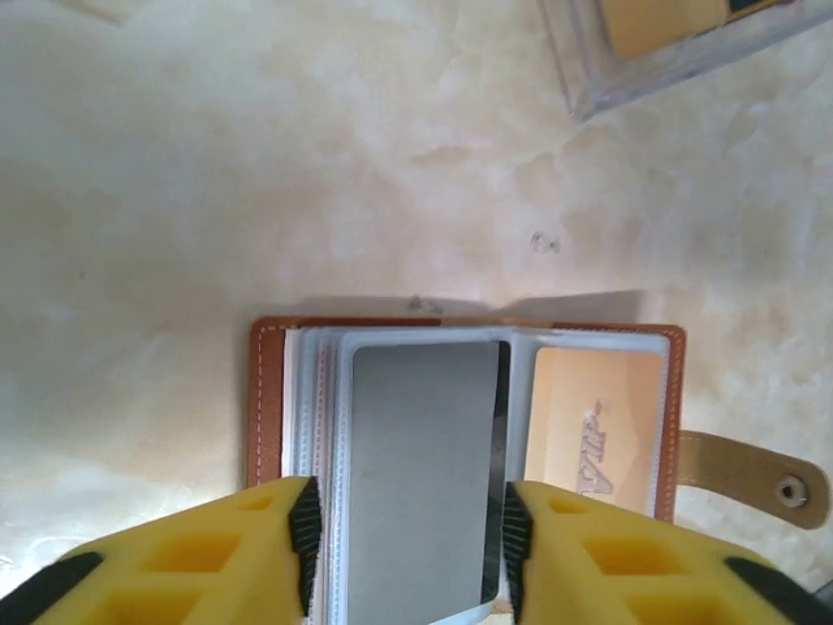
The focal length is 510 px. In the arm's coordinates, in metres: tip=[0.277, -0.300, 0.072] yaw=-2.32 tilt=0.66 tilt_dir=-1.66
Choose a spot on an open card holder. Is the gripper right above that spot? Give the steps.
Open card holder: at (267, 404)
Spot straight below the gripper: (321, 438)
Offset right in the image: about -0.012 m
Offset up in the image: about 0.008 m
Image right, in the arm's axes = (cos(yaw), sin(yaw)) = (cos(-2.32), sin(-2.32)) = (-0.681, -0.732)
Image up, in the arm's axes = (-sin(yaw), cos(yaw)) = (0.732, -0.681)
Move = offset right * image right + offset up * image up = -0.012 * (-0.681, -0.732) + 0.008 * (0.732, -0.681) = (0.014, 0.003) m
Target = tip + move = (0.277, -0.300) + (0.014, 0.003) = (0.291, -0.297) m
Length of the move = sqrt(0.014^2 + 0.003^2) = 0.014 m
Lined up (within 0.02 m)? 0.014 < 0.02, so yes
